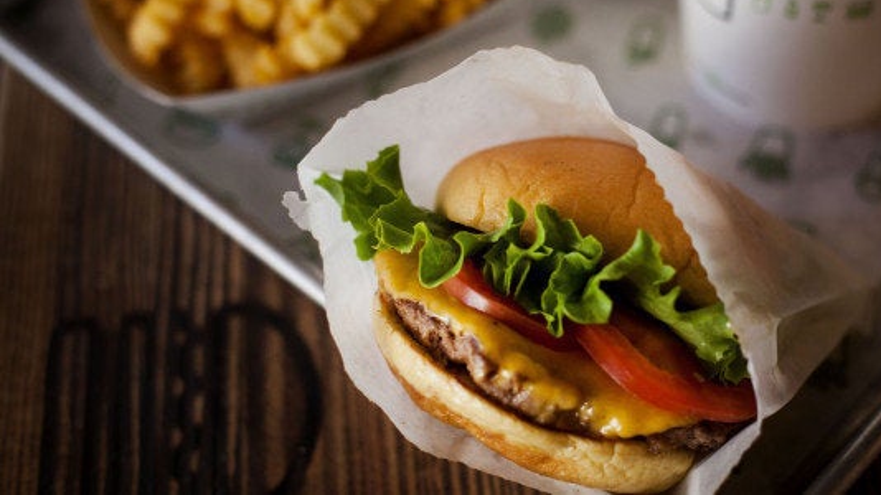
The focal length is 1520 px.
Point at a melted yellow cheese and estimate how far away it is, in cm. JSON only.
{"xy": [533, 360], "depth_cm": 40.7}
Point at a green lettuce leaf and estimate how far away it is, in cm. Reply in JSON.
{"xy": [532, 264], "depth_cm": 41.7}
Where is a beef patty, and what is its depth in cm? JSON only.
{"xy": [520, 393], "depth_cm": 40.4}
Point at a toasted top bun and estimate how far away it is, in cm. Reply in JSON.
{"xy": [576, 197], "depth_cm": 43.1}
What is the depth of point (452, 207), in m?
0.447
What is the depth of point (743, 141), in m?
0.558
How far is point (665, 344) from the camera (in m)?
0.418
